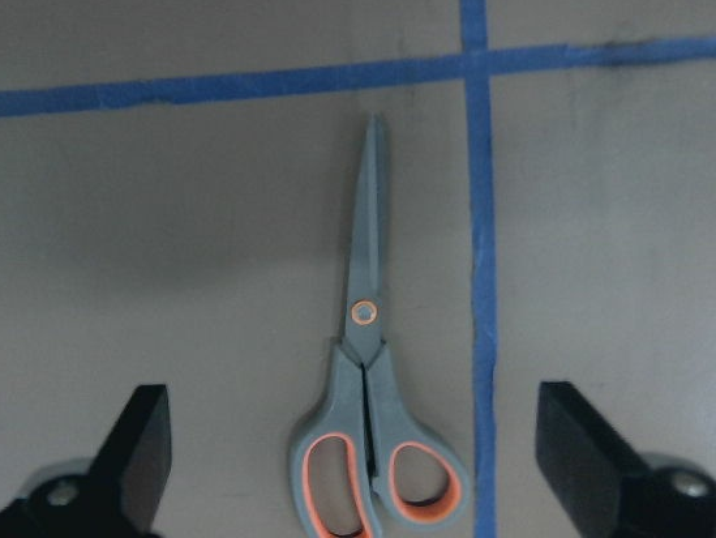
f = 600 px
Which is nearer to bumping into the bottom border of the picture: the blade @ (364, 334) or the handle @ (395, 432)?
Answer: the handle
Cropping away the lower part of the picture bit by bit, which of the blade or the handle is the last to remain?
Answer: the blade
